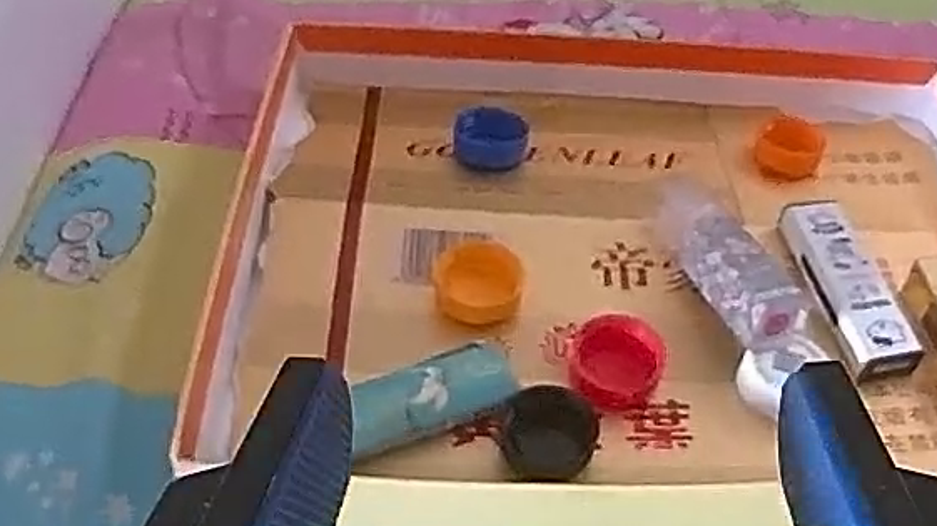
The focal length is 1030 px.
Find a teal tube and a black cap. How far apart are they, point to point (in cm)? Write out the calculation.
Teal tube: pixel (426, 394), depth ≈ 30.6 cm
Black cap: pixel (552, 426), depth ≈ 30.7 cm
Offset across the image ≈ 4.0 cm
Depth offset = 30.7 - 30.6 = 0.1 cm
Straight-line distance = √(offset across the image² + depth offset²) = √(4.0² + 0.1²) = 4.0 cm
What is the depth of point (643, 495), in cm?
26.5
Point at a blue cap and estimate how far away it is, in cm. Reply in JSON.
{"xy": [490, 136], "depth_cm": 43.1}
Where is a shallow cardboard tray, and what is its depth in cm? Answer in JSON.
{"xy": [862, 186], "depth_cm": 43.3}
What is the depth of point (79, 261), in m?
0.346
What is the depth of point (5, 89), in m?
0.358
